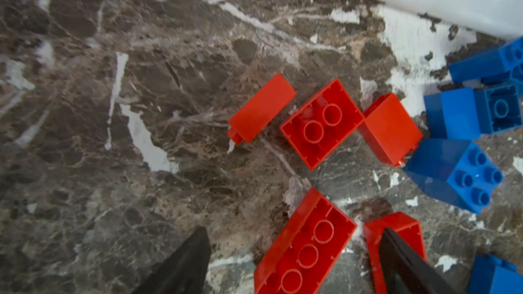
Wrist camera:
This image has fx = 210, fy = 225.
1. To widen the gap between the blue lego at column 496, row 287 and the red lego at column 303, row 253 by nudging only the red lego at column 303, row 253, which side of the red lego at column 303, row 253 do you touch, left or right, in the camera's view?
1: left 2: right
2
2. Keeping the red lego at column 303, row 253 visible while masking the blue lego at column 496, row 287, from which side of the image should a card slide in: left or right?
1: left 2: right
2
